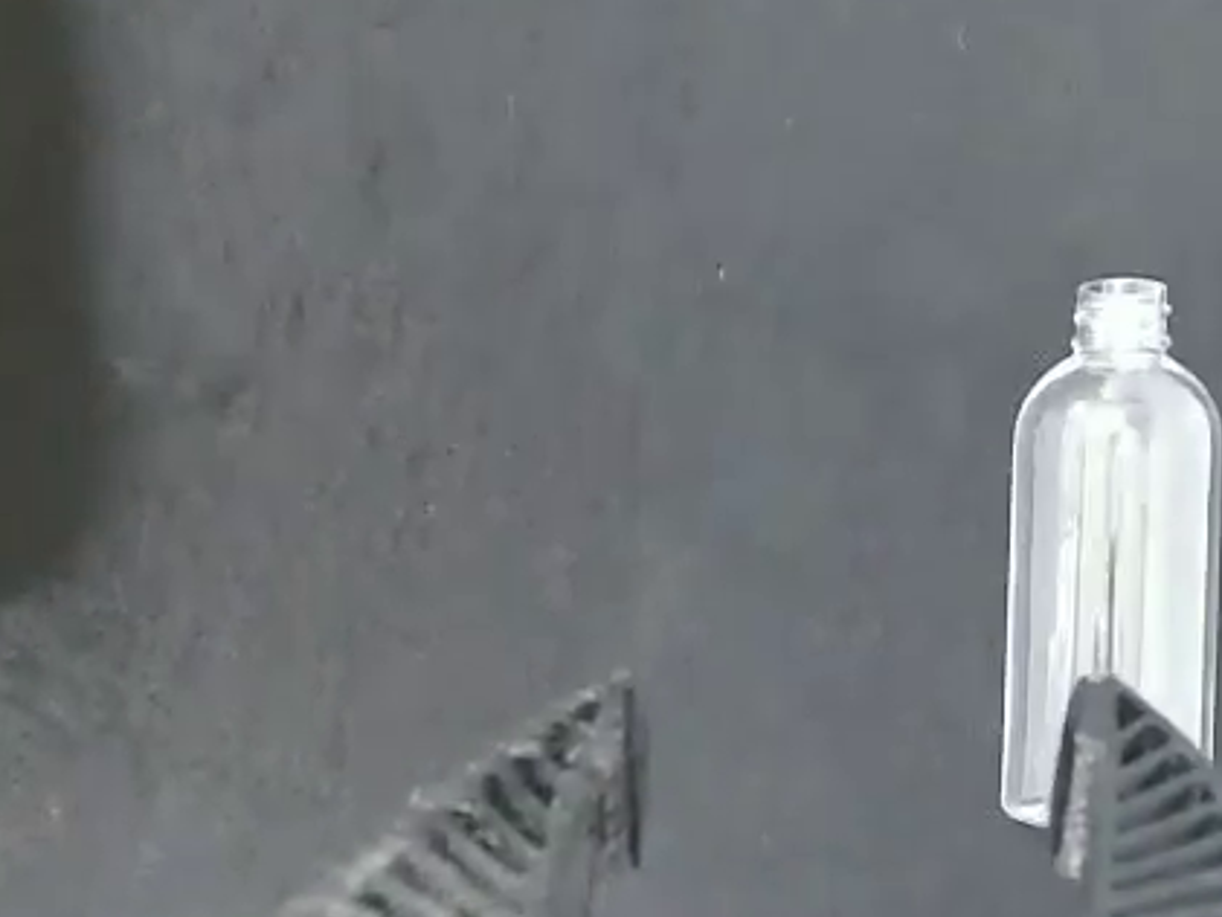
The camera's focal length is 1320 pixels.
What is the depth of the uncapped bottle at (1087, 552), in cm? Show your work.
Physical span ≈ 4.1 cm
Edge pixels: (1011, 550), (1217, 556)
Span in the image = sqrt((1217 - 1011)^2 + (556 - 550)^2) = 206 px
Depth = focal length * physical span / span in the image = 1320 * 4.1 / 206 = 26.3 cm
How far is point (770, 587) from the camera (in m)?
0.28
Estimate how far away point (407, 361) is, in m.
0.27
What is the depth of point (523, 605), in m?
0.28
